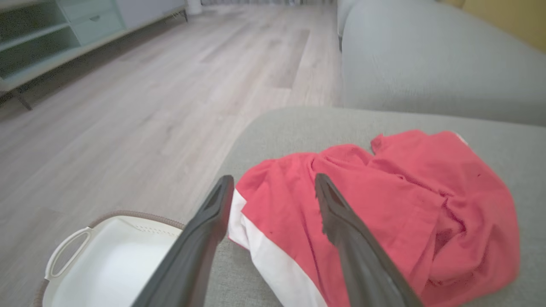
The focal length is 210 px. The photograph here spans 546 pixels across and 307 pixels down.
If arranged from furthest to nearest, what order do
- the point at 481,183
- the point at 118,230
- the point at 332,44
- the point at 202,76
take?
the point at 332,44, the point at 202,76, the point at 118,230, the point at 481,183

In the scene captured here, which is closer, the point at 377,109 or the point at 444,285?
the point at 444,285

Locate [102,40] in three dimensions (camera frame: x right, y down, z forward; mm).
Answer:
(-1296, -931, 1512)

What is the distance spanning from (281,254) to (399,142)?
0.190 m

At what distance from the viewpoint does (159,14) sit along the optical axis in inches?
78.03

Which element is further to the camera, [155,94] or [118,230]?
[155,94]

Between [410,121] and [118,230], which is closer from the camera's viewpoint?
[410,121]

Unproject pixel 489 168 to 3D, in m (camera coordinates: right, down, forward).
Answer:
(0.218, 0.005, 0.201)

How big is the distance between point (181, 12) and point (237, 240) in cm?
312.5

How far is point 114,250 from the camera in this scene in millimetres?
475

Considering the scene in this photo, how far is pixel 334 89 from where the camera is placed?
112.4cm

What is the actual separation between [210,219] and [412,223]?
0.151 m

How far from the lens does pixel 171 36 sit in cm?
204.0

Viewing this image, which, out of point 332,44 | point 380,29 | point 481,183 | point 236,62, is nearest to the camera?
point 481,183

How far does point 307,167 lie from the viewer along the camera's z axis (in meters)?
0.222

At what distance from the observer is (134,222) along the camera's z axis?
1.591ft

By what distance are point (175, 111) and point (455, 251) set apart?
116.1 cm

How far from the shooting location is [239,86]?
121.1cm

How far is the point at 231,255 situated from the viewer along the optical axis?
0.190 m

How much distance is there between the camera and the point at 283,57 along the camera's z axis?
4.884 feet

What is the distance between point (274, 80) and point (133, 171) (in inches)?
34.46

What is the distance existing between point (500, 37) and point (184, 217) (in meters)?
1.151

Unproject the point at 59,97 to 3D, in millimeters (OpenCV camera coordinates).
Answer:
(-1358, -414, 1256)
